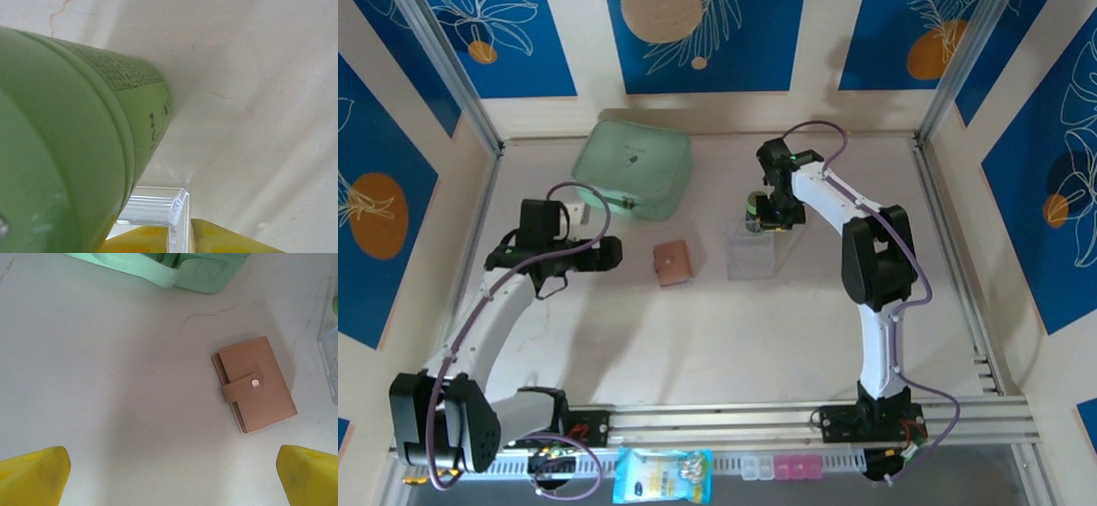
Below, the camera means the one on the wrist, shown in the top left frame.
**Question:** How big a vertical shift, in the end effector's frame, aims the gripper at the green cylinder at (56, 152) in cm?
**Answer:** 5.4 cm up.

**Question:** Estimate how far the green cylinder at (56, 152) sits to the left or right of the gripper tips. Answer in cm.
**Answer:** 2.0 cm left.

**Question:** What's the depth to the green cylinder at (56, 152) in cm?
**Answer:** 3.8 cm.

